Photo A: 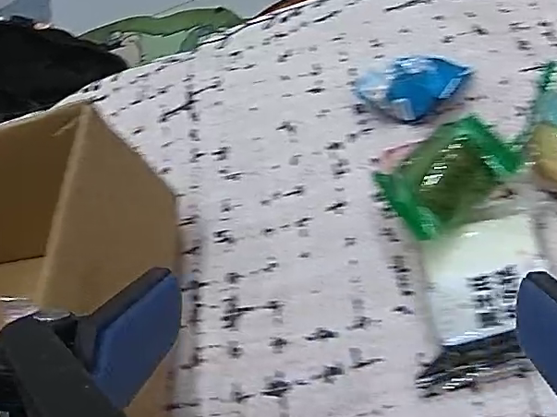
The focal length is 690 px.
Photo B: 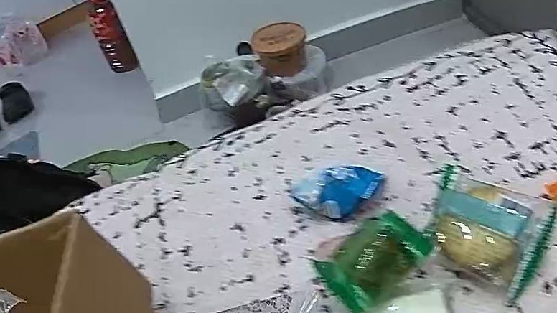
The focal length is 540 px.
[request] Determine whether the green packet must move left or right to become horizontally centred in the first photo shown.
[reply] Left
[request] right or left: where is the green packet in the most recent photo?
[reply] Right
